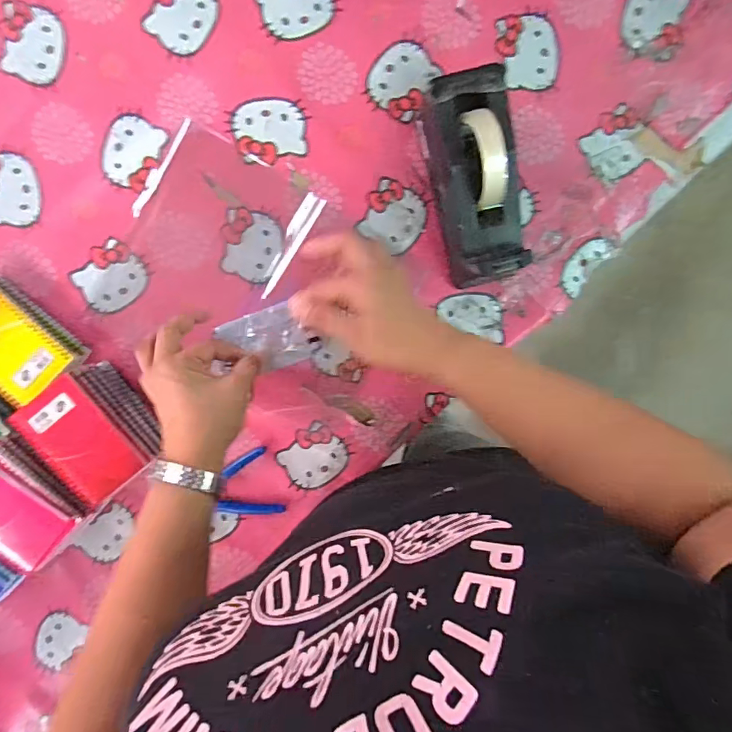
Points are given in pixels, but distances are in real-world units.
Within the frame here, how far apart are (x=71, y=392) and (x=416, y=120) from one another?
1.585 ft

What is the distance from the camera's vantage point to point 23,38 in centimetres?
52.1

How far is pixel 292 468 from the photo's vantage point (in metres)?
0.589

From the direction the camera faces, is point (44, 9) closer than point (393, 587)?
No

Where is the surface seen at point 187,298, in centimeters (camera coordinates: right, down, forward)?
(-20.9, -7.8, 56.0)

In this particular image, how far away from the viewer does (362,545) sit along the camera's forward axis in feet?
0.836

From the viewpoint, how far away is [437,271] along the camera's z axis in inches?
22.23

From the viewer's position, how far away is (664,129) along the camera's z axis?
1.796 feet

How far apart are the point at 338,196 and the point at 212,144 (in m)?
0.151

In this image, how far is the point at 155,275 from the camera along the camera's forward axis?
559 millimetres

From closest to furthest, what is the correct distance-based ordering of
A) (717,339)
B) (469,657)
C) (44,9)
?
(469,657) < (44,9) < (717,339)

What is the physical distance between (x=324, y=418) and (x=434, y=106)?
1.166 feet

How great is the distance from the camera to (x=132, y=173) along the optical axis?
54.0cm

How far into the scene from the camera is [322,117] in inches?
21.33

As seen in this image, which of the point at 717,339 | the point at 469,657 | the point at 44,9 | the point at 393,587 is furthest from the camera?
the point at 717,339

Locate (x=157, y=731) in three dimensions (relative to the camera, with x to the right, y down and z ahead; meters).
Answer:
(-0.089, 0.156, 0.204)

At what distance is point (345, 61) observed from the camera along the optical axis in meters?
0.536

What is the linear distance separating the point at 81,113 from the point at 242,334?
33.8 centimetres

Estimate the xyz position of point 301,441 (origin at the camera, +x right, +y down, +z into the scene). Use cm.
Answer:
(-7.8, 9.2, 58.3)

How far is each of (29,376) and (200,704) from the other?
18.43 inches

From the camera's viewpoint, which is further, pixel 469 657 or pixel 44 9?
pixel 44 9

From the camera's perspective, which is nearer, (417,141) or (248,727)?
(248,727)

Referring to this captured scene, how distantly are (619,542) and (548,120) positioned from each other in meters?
0.474
